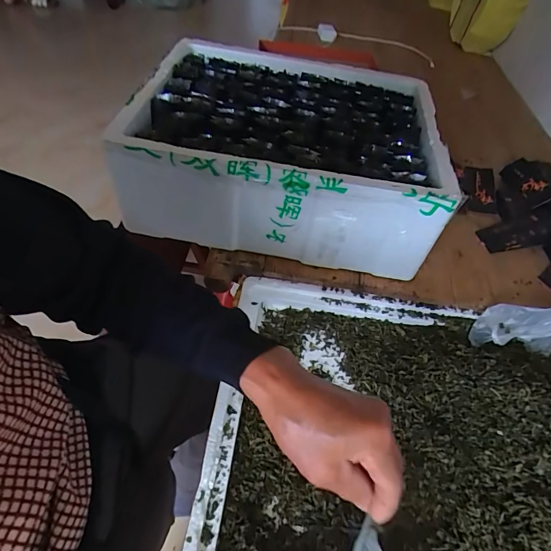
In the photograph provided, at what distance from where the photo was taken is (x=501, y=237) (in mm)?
675

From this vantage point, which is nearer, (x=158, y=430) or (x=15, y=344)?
(x=15, y=344)

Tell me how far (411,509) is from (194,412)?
0.970ft

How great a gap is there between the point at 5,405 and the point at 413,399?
44.5 cm

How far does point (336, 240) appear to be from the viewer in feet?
1.796

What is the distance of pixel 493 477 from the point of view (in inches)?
16.90

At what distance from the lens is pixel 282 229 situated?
0.546 m

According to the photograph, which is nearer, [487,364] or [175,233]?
[487,364]

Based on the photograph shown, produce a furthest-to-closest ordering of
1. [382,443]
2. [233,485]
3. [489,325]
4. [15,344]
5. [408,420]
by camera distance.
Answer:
[489,325] → [408,420] → [233,485] → [15,344] → [382,443]

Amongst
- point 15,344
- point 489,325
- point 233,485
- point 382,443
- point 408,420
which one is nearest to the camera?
point 382,443

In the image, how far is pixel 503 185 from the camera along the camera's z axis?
0.769m

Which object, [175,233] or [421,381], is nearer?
[421,381]

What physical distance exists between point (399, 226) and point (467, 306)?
19.2 centimetres

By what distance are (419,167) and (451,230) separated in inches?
7.15

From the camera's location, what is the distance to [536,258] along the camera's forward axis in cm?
65.8

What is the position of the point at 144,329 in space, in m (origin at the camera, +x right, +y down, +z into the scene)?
(-0.126, 0.052, 0.362)

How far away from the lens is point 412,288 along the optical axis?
0.591 m

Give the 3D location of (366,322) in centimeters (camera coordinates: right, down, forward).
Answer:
(14.2, 7.4, 59.3)

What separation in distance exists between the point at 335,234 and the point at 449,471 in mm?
327

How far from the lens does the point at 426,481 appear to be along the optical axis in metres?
0.437

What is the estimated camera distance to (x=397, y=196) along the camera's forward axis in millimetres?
476

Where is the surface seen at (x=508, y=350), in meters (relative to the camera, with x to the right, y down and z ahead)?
(0.324, 0.105, 0.524)

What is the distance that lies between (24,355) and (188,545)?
0.794ft
